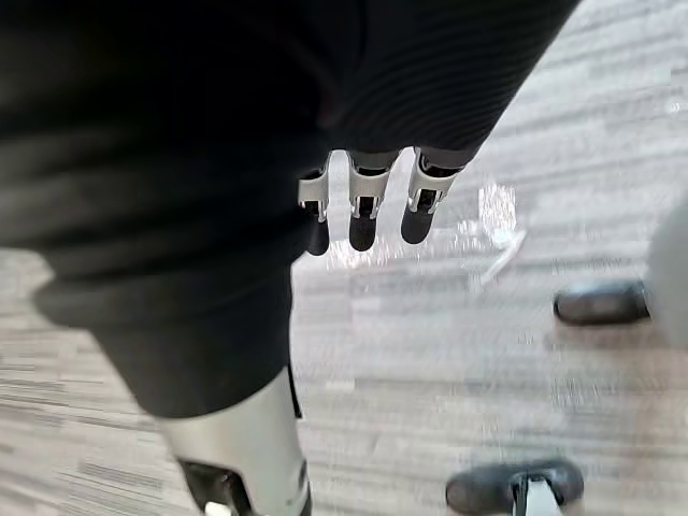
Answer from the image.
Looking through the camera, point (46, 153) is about 3.9cm away.
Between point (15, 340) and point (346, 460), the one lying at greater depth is point (15, 340).
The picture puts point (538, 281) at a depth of 49.8cm.
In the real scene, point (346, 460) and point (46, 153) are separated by 62.4cm, point to point.
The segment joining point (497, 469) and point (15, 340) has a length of 139.7cm.
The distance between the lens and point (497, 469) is 47.8cm.
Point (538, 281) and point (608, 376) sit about 15.5cm from each other.
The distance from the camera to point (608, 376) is 44.6cm.
